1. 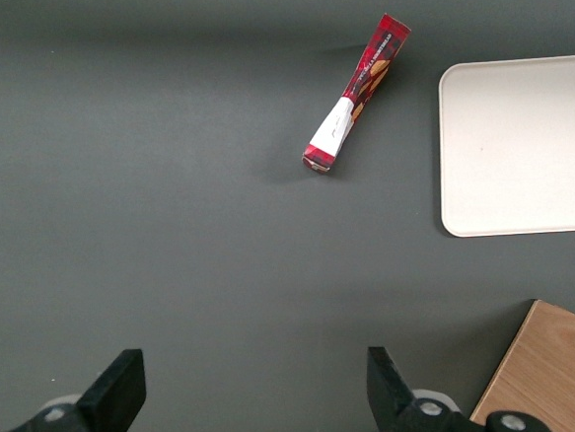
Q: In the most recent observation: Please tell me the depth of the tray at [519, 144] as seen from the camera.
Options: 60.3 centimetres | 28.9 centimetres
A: 60.3 centimetres
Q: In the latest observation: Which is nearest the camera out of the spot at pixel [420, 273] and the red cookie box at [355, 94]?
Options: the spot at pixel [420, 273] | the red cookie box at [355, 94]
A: the red cookie box at [355, 94]
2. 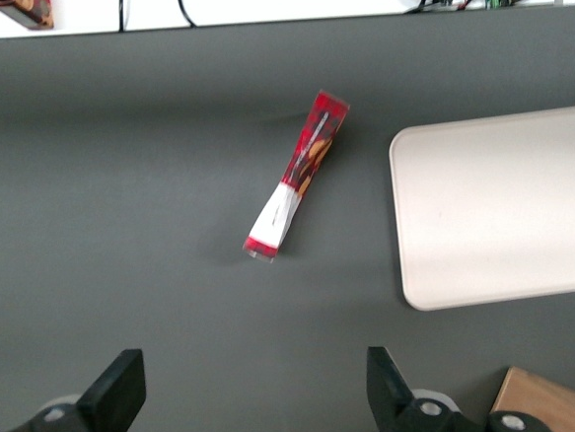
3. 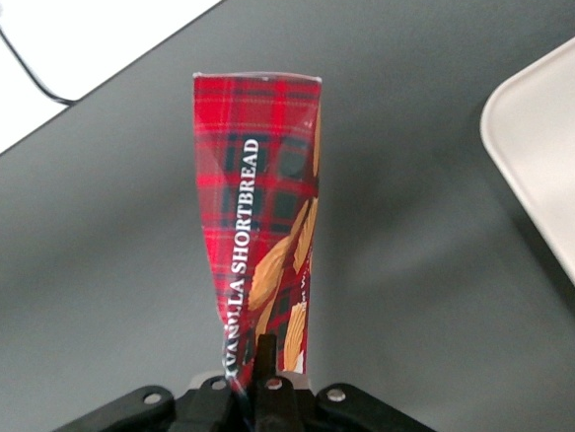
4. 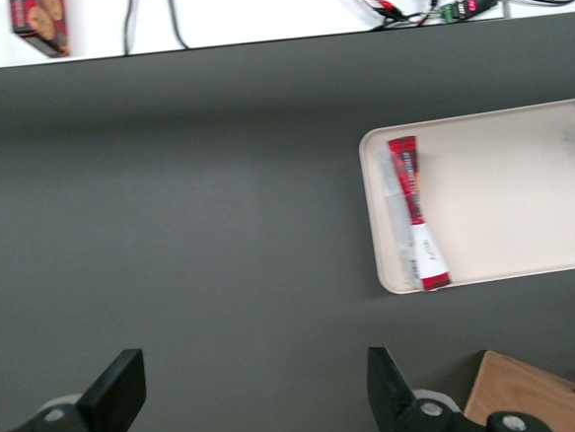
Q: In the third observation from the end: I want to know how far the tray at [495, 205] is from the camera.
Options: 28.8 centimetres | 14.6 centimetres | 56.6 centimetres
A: 56.6 centimetres
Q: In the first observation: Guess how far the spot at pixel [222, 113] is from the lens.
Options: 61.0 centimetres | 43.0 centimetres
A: 61.0 centimetres
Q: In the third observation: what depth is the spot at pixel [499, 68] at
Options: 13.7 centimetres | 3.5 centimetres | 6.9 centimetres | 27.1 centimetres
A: 27.1 centimetres
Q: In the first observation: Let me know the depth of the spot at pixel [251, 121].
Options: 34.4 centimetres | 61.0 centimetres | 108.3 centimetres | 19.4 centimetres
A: 61.0 centimetres
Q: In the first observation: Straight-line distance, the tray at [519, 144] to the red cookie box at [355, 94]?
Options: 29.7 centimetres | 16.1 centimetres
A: 29.7 centimetres
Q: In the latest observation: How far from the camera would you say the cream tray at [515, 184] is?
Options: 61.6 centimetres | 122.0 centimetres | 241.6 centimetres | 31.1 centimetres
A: 61.6 centimetres
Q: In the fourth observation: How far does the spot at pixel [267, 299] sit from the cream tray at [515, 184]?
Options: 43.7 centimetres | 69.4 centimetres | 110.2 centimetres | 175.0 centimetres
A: 43.7 centimetres
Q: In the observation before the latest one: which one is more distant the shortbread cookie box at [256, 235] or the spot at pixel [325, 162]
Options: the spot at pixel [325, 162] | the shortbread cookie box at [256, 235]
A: the spot at pixel [325, 162]
